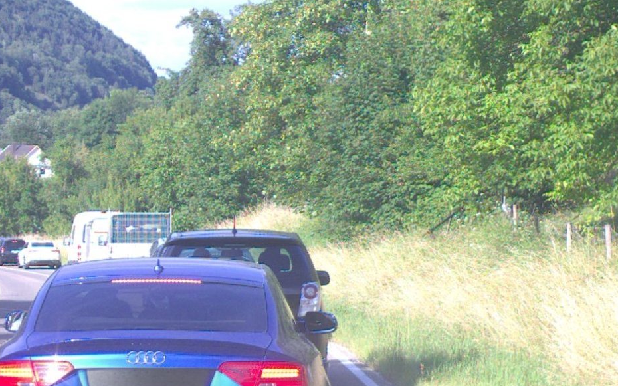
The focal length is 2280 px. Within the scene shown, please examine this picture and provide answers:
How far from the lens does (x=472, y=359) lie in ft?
83.7

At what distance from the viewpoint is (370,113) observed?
65.9 metres

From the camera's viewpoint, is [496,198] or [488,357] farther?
[496,198]

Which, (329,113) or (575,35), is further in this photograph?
(329,113)

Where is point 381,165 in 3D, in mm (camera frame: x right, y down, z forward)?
(2087, -798, 65681)

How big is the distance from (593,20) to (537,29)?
12.5 ft

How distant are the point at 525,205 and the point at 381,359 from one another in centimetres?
2476

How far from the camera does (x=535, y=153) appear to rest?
45.9 m

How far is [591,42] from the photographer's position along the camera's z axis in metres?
39.5

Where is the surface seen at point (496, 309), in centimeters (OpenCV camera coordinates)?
(255, 158, 3106)

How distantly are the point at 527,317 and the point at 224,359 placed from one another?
1758 centimetres

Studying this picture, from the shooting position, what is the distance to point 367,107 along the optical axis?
65928mm

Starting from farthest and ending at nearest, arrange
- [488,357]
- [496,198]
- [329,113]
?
1. [329,113]
2. [496,198]
3. [488,357]

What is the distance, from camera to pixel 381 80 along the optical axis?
6806 cm

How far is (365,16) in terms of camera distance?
7377 centimetres

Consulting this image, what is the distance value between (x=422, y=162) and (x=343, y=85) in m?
16.9

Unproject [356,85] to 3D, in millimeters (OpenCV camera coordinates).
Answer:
(1397, -3155, 67363)

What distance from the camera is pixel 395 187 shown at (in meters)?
66.0

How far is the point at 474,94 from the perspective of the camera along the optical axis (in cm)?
4169

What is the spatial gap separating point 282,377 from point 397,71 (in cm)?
5523

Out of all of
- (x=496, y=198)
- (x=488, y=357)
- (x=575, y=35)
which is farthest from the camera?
(x=496, y=198)

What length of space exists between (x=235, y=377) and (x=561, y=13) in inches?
1112
